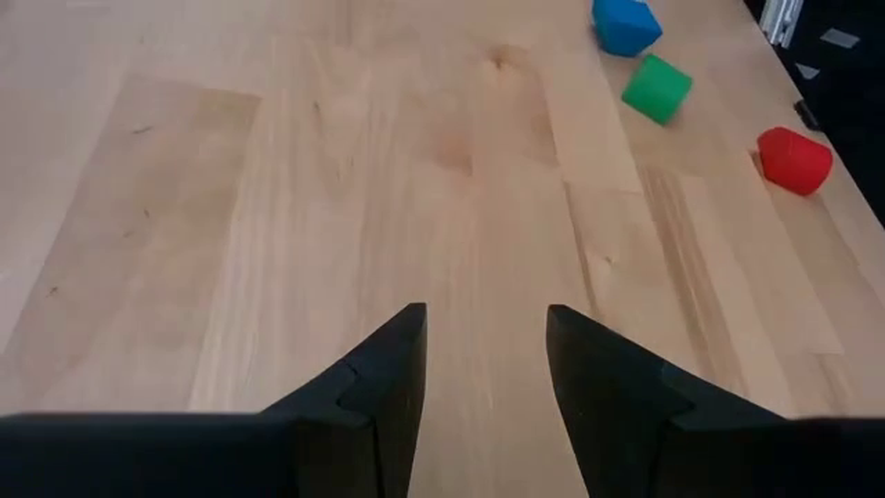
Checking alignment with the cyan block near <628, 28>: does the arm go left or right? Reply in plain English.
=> Easy: right.
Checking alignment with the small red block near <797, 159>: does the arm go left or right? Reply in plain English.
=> Easy: right.
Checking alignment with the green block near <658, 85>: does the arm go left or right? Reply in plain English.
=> Easy: right.
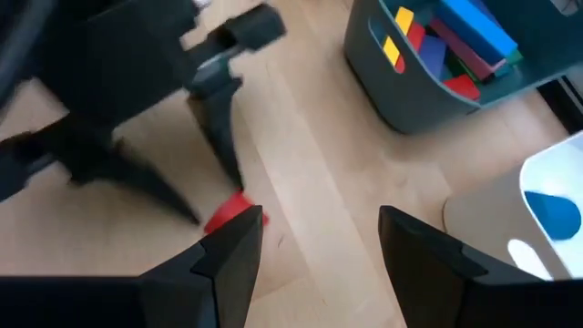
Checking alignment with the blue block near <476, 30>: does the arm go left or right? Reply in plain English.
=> Easy: right.
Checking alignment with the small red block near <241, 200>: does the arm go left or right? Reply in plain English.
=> Easy: left.
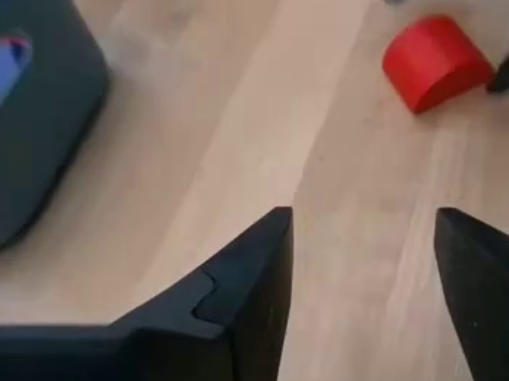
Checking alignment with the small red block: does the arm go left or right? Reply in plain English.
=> Easy: right.
